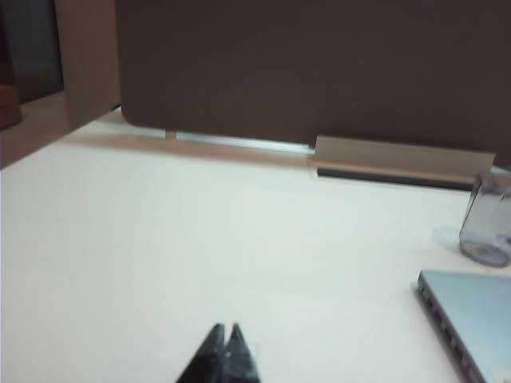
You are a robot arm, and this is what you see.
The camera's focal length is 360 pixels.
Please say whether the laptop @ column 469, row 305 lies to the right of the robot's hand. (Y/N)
Y

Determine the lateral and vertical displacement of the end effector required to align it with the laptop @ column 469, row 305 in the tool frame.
right 206 millimetres and down 185 millimetres

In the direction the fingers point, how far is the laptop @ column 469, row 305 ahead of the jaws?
191 millimetres

